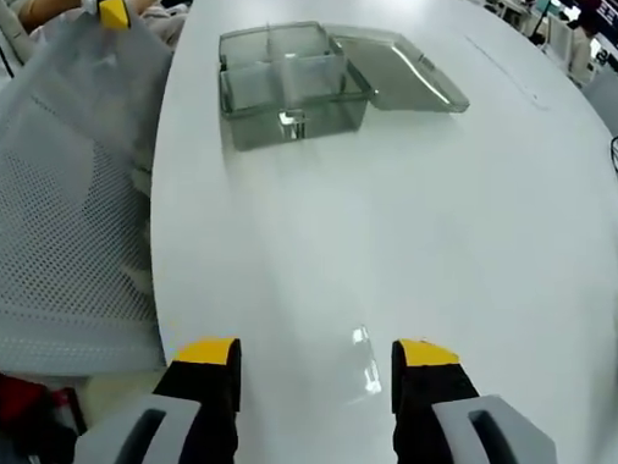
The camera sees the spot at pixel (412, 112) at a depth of 9 inches.
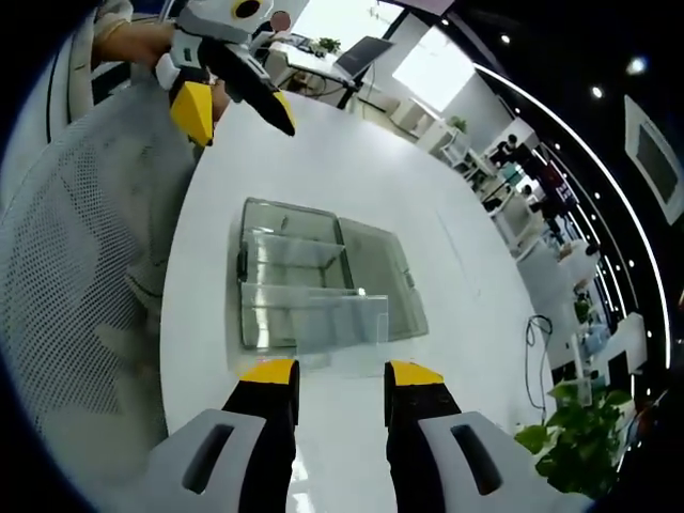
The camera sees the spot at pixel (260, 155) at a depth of 14 inches.
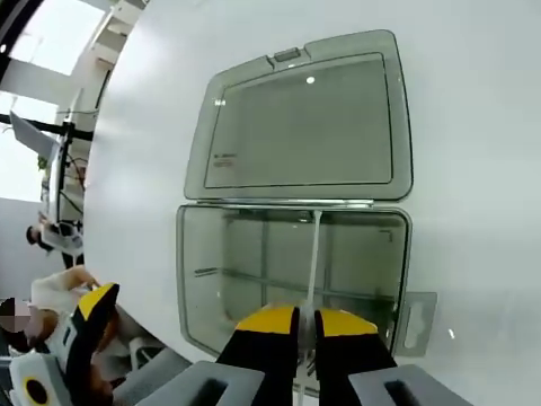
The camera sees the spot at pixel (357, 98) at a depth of 5 inches.
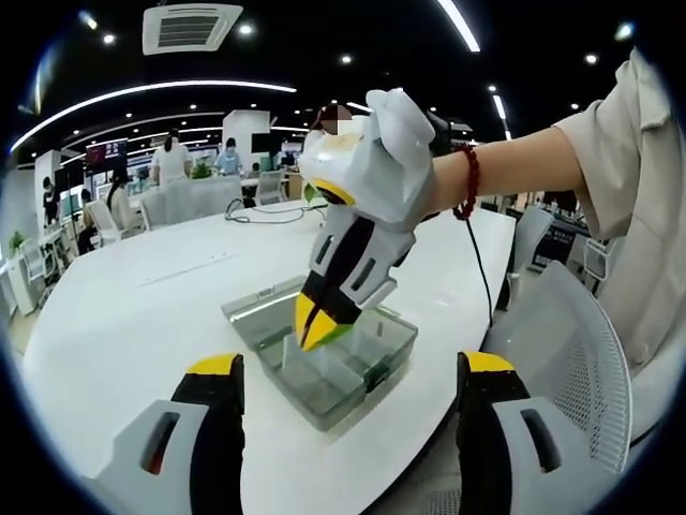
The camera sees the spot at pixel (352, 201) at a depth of 5 inches.
